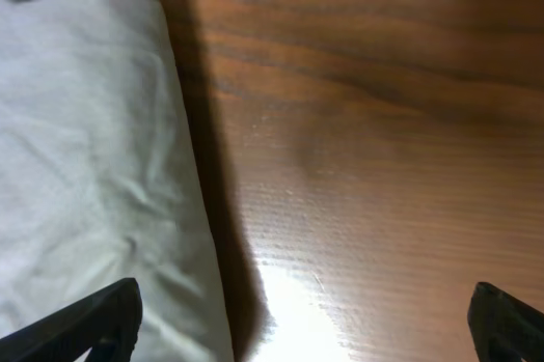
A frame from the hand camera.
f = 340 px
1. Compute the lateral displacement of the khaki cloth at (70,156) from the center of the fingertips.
left: 135 mm
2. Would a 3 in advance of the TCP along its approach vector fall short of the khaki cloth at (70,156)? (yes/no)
yes
